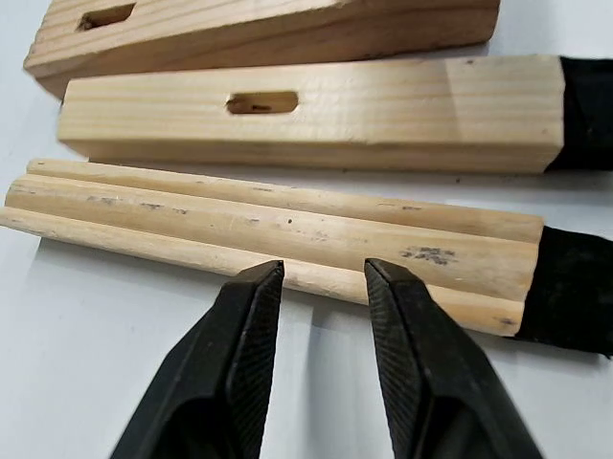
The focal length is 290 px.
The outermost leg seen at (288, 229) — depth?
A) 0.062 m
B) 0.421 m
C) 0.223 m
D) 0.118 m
D)
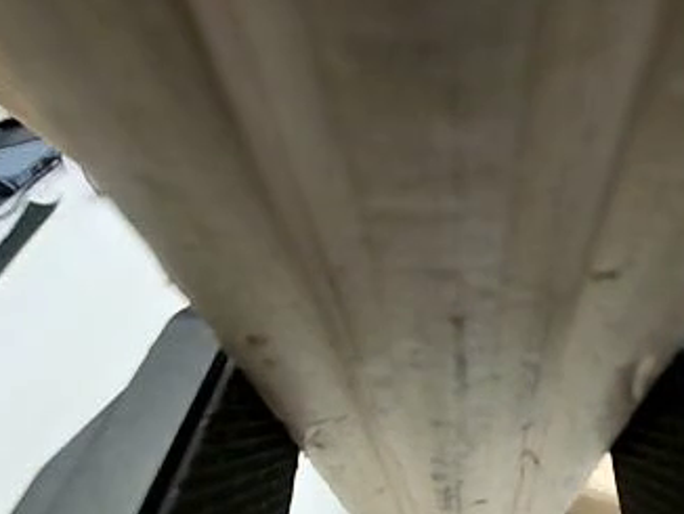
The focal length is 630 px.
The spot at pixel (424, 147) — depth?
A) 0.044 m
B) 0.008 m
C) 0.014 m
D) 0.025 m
A)
